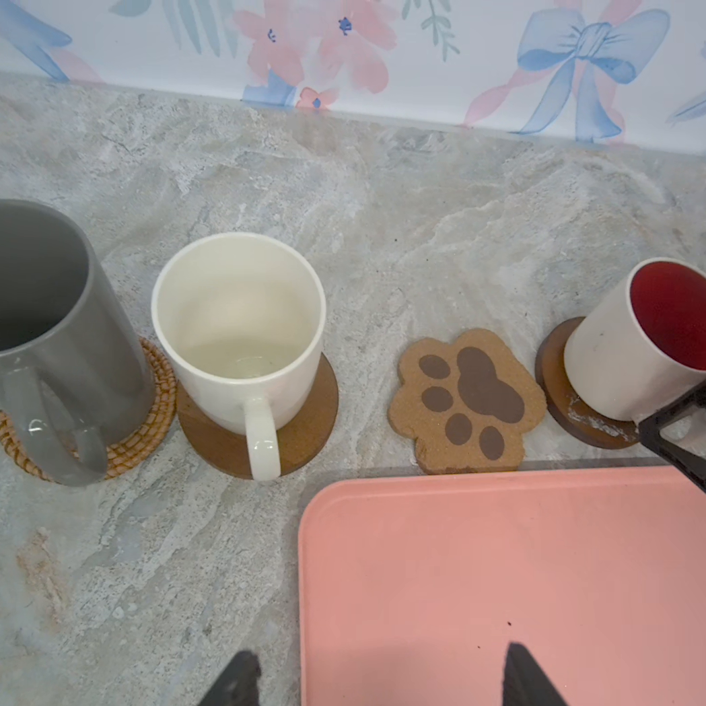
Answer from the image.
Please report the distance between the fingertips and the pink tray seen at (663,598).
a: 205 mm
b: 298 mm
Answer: b
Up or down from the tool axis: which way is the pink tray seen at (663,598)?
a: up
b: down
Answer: b
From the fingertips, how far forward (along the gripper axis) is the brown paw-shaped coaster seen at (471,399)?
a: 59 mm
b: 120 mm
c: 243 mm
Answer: c
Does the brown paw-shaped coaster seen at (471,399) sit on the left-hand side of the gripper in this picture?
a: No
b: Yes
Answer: a
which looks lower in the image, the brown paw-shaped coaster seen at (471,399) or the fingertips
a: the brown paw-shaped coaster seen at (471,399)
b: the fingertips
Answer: b
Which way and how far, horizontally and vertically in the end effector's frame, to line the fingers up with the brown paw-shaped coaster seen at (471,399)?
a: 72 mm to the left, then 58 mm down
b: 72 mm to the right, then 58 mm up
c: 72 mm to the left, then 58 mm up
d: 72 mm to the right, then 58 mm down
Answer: d
